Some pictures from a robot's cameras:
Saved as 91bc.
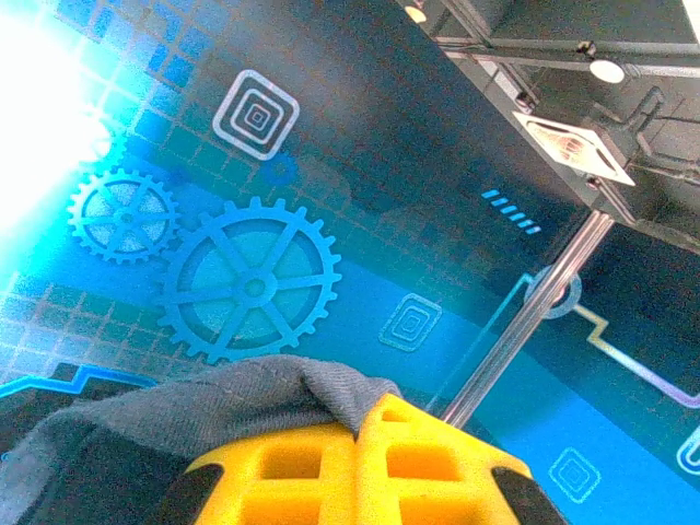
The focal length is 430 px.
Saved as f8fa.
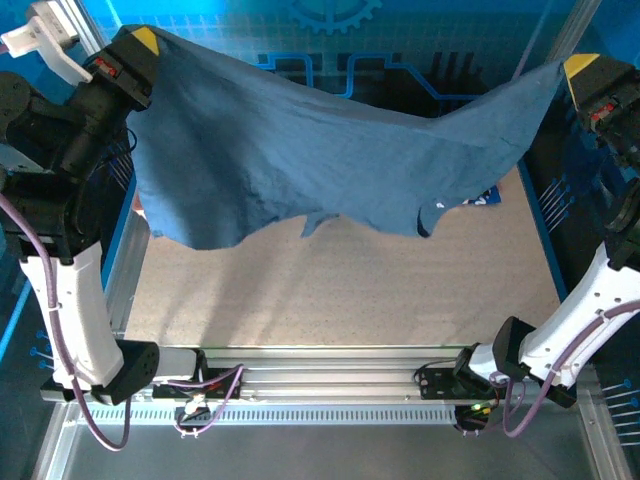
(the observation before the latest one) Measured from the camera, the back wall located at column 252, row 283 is sixty-five centimetres away.
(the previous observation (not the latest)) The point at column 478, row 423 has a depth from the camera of ninety-seven centimetres.
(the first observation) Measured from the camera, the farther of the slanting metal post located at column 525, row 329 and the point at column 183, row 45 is the slanting metal post located at column 525, row 329.
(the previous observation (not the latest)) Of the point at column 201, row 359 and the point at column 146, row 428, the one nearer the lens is the point at column 146, row 428.
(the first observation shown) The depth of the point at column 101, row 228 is fifty-two centimetres.
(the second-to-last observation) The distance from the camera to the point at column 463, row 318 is eighty-nine centimetres.
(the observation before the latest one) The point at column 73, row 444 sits eight centimetres from the camera.
